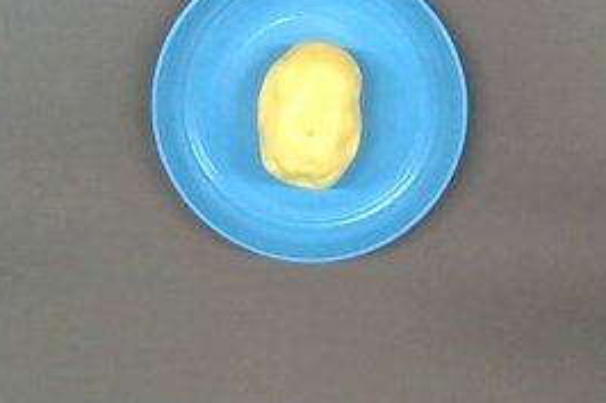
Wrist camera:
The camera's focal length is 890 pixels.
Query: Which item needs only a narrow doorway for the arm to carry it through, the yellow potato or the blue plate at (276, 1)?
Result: The yellow potato.
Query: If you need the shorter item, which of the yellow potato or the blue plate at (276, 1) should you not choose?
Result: The blue plate.
